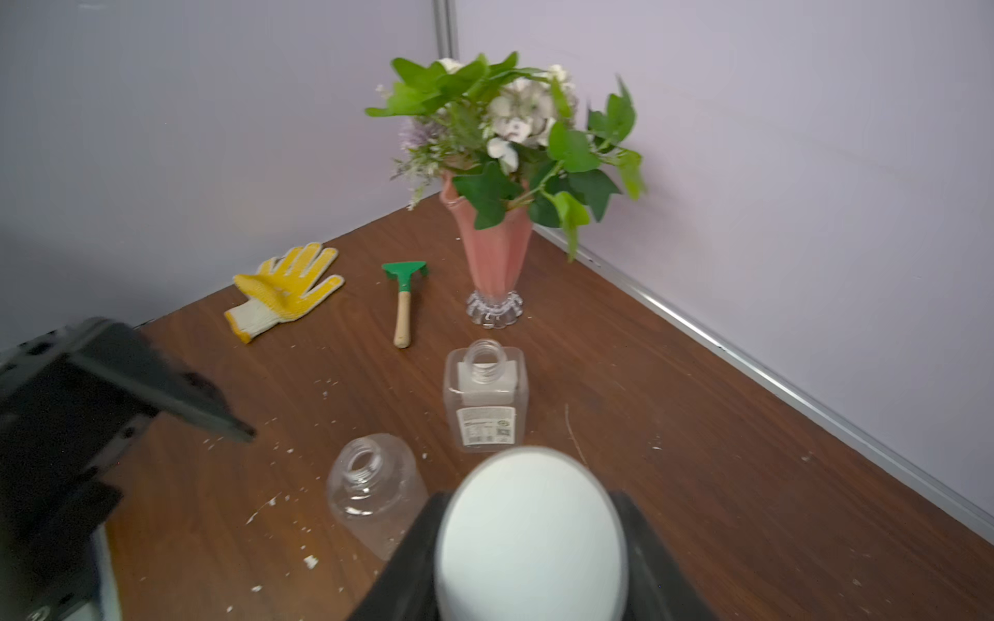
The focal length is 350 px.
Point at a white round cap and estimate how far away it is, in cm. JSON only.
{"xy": [529, 552], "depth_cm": 7.3}
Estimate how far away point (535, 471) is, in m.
0.083
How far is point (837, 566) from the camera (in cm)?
38.7
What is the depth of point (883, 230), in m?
0.351
